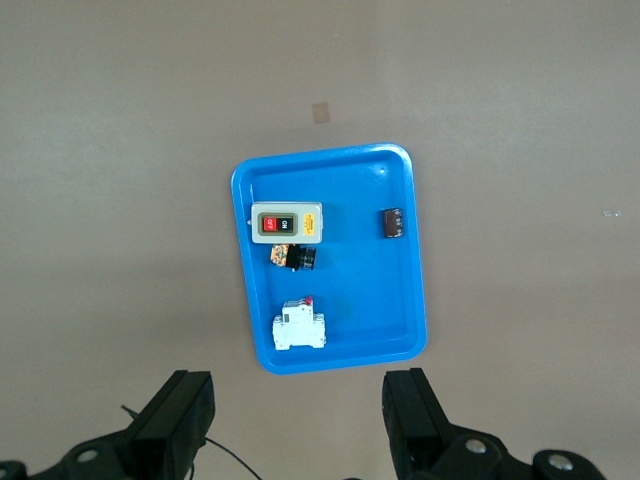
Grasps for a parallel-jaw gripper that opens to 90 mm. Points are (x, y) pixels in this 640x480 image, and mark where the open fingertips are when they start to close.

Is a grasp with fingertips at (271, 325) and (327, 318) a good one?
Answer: Yes

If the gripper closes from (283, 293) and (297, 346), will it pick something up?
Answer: Yes

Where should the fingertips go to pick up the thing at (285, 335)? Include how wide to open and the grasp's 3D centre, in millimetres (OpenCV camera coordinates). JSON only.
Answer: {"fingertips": [[270, 321], [327, 317]], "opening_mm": 90, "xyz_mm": [-38, 119, 612]}

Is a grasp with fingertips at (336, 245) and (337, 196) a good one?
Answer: No

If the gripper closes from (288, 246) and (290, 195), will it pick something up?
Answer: Yes

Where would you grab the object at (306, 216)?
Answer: [[288, 196], [288, 246]]

